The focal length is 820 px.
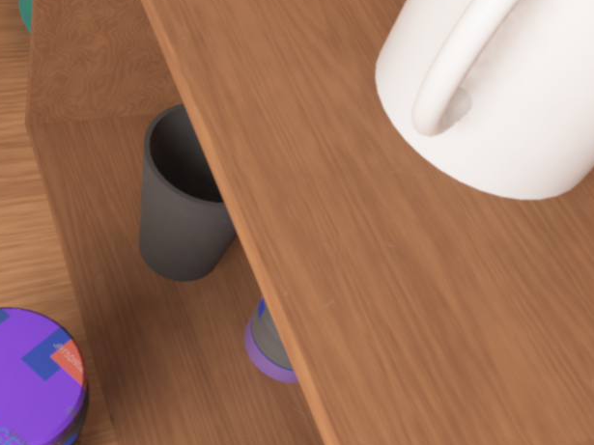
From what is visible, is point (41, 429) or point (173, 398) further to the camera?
point (173, 398)

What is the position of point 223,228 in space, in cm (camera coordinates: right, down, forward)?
(-4.1, 0.3, 46.0)

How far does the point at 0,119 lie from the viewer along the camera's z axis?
1.821 ft

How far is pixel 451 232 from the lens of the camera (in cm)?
27.4

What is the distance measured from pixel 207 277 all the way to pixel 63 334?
0.176 metres

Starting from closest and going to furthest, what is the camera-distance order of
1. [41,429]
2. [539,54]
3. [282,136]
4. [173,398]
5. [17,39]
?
[539,54] < [282,136] < [41,429] < [173,398] < [17,39]

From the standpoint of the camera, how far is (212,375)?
0.482 meters

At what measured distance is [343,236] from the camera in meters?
0.259

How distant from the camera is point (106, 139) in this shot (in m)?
0.562

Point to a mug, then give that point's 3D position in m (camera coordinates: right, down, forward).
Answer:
(536, 62), at (0.071, -0.048, 0.248)

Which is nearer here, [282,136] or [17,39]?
[282,136]

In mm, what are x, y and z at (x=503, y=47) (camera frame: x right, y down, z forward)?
(62, -53, 250)

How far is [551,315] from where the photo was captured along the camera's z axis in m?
0.266

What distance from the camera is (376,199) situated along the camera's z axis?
0.894 ft

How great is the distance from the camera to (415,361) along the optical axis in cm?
23.9

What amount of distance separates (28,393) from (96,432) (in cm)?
12.7

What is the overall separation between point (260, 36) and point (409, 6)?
0.180 feet

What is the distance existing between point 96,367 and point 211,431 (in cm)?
7.6
